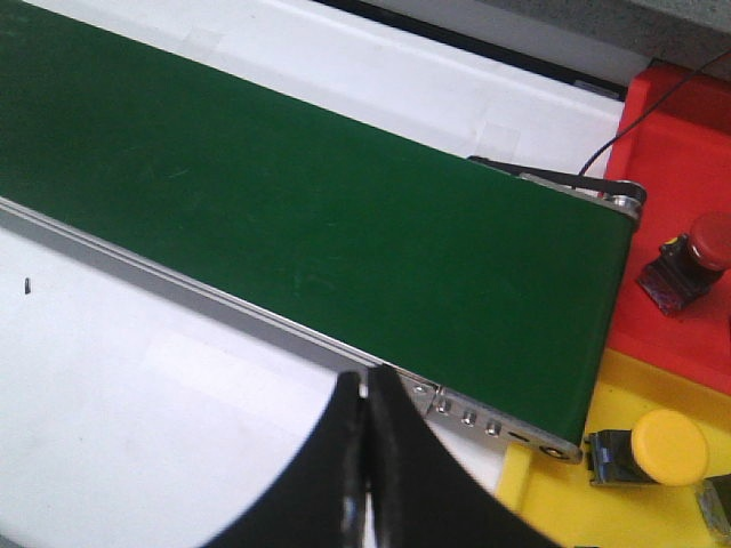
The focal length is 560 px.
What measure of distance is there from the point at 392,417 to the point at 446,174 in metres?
0.285

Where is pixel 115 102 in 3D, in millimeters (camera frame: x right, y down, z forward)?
(-174, -110, 387)

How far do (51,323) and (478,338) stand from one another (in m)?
0.291

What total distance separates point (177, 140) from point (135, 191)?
0.146 ft

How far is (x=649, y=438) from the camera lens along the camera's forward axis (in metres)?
0.282

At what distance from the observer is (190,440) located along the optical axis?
0.357 metres

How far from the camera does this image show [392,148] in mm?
369

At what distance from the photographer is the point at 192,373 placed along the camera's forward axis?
37.6 centimetres

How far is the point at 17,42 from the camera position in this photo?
0.415 m

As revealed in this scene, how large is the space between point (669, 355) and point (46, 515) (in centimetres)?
39.1

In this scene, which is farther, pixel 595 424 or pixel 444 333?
pixel 595 424

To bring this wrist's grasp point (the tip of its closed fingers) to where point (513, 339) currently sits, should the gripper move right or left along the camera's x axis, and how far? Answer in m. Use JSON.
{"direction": "right", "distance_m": 0.080}

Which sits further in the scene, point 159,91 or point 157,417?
point 159,91

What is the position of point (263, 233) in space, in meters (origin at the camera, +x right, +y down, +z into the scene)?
(-0.065, -0.018, 0.342)

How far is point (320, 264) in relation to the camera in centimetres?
33.3

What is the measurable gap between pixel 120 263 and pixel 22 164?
89 millimetres

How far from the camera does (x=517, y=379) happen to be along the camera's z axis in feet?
0.995

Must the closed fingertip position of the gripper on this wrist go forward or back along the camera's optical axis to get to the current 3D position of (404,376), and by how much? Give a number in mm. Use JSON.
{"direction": "forward", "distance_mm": 193}

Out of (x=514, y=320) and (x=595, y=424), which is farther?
(x=595, y=424)

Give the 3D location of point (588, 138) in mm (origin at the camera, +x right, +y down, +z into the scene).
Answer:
(180, -101, 462)

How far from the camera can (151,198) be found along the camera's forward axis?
0.353 meters

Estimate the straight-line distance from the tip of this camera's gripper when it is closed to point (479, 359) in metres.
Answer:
0.201

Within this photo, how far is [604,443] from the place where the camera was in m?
0.322

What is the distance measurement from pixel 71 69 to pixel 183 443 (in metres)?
0.273

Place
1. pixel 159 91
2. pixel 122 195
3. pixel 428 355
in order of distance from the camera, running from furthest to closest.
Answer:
pixel 159 91
pixel 122 195
pixel 428 355

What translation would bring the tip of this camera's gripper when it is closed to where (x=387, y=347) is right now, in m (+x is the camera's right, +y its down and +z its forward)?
(0.010, 0.016, 0.194)

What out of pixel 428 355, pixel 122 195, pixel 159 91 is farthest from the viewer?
pixel 159 91
